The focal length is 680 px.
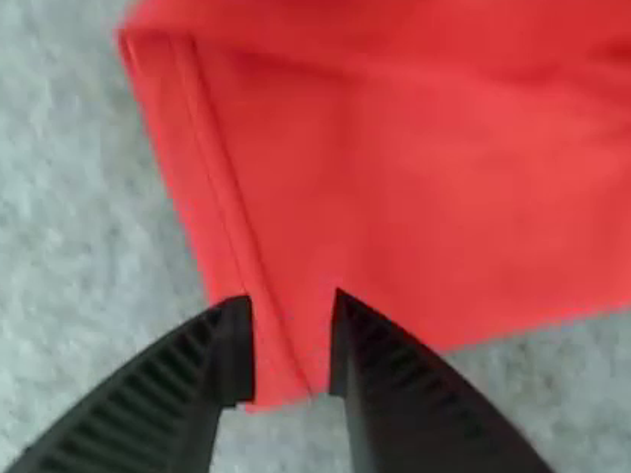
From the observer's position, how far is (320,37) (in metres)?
0.172

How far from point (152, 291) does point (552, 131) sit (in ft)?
0.397

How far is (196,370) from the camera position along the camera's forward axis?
11.1cm

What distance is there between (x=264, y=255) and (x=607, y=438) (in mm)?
104

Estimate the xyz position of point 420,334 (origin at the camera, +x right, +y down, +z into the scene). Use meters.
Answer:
(0.028, 0.026, 0.184)

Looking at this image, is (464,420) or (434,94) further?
(434,94)

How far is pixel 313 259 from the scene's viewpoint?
0.597 feet

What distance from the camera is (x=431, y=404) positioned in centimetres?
10.2

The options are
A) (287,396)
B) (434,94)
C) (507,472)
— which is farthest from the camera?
(287,396)

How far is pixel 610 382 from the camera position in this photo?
188 millimetres

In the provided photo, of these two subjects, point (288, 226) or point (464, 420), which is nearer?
point (464, 420)

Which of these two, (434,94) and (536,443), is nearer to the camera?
(434,94)

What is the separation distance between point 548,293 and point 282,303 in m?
0.071

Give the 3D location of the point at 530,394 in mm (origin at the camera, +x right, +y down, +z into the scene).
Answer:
(58, 43, 192)

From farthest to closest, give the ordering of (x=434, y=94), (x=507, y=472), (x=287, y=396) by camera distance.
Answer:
(x=287, y=396) → (x=434, y=94) → (x=507, y=472)

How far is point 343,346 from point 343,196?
63 millimetres

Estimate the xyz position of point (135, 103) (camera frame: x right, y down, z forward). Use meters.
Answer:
(-0.053, -0.039, 0.199)

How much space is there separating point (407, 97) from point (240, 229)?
0.057 meters

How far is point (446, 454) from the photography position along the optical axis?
92 millimetres

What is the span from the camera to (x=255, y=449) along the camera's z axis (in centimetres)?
20.7

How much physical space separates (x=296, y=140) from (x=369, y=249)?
0.035 m

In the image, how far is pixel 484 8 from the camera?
16.2 centimetres

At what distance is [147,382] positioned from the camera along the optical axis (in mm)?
107
